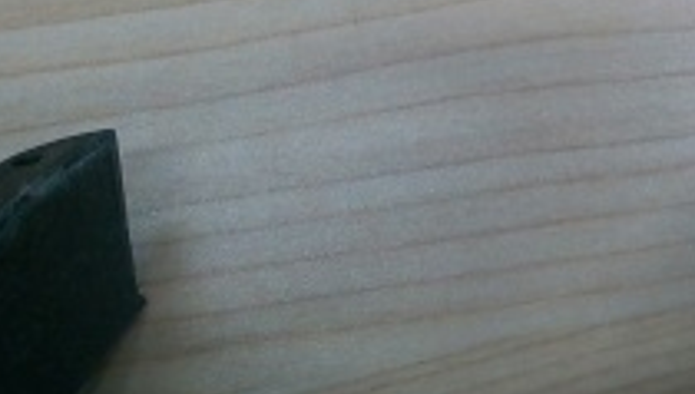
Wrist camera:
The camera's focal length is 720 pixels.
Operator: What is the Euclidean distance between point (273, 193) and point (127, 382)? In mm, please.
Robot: 32
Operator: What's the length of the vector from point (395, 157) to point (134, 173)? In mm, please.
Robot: 39
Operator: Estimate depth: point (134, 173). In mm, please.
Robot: 110
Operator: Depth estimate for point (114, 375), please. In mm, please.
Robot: 100
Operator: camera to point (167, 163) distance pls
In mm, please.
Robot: 110
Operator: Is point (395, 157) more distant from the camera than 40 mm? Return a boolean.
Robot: true
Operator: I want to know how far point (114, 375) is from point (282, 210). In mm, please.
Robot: 31
